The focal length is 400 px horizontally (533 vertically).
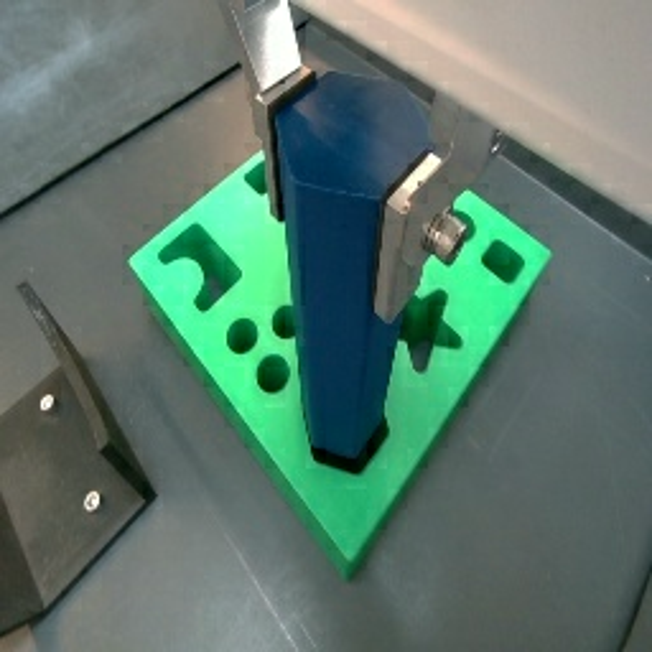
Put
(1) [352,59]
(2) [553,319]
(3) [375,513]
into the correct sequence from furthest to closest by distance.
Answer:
(1) [352,59] > (2) [553,319] > (3) [375,513]

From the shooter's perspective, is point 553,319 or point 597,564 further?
point 553,319

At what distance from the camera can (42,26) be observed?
1.256ft

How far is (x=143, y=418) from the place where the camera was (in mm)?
294

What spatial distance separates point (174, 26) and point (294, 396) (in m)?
0.378

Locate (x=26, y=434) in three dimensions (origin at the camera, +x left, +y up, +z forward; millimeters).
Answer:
(210, -59, 283)

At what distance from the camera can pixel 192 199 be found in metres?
0.393

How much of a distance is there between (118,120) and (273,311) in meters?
0.289

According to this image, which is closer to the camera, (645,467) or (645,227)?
(645,467)

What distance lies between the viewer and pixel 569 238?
1.201 feet

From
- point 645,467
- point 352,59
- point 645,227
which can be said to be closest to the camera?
point 645,467

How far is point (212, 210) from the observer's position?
319 millimetres

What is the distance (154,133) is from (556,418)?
442 millimetres

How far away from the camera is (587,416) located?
291 mm

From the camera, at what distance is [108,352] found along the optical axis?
1.046 feet

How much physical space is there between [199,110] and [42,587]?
37.5cm

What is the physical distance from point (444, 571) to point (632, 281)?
10.31 inches

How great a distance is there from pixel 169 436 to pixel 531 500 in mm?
254

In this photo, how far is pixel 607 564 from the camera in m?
0.248

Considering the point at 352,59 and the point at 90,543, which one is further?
the point at 352,59

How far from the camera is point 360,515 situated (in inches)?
8.52

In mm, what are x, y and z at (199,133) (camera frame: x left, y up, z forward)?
(131, 159, 436)

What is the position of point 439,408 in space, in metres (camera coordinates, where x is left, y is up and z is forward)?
(-0.074, -0.038, 0.242)
